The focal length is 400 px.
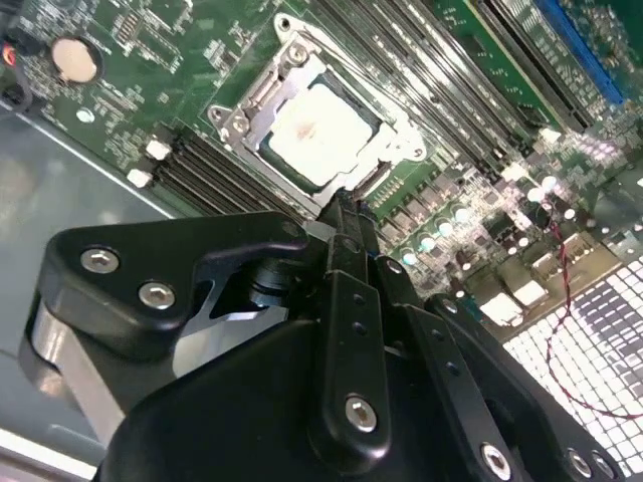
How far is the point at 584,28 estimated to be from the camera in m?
0.17

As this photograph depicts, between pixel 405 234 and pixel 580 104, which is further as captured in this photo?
pixel 405 234

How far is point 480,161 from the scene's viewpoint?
0.712 feet

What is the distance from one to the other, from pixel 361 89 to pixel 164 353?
0.552 ft

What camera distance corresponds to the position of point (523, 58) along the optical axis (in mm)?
187

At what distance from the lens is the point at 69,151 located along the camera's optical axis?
0.692ft

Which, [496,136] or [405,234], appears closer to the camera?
[496,136]

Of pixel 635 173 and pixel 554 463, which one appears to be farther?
pixel 635 173

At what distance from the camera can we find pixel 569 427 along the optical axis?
0.09 meters

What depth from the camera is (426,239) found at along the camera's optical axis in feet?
0.79

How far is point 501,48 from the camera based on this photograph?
162 millimetres

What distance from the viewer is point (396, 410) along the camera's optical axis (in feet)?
0.24

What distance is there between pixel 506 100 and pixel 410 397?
6.91 inches

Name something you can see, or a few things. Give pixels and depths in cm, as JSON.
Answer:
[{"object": "cpu cover", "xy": [263, 95], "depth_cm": 19.7}]

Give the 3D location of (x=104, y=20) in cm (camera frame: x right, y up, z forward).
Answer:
(-10.1, 10.3, 18.6)

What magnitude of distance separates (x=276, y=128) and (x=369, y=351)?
0.15 m

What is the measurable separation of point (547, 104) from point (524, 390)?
0.14 m

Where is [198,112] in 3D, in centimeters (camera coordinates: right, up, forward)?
(-6.3, 6.6, 20.8)
